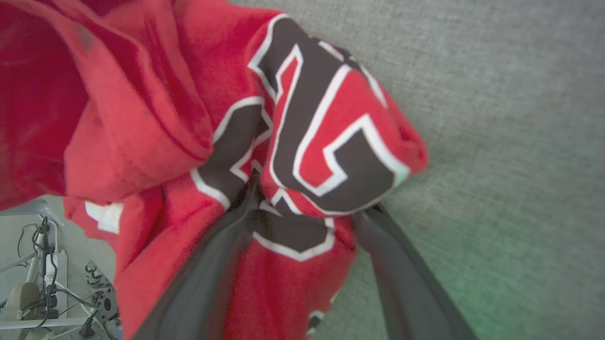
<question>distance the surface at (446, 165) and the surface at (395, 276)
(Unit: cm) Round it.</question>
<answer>approximately 4 cm</answer>
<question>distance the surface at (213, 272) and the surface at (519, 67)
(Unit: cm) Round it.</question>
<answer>approximately 11 cm</answer>
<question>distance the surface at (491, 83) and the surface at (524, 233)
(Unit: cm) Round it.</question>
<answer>approximately 5 cm</answer>
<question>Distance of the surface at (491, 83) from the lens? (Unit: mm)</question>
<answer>approximately 70 mm</answer>
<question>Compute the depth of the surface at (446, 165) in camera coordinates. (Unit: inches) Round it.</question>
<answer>approximately 3 in</answer>
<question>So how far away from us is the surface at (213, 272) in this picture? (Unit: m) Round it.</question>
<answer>approximately 0.06 m</answer>
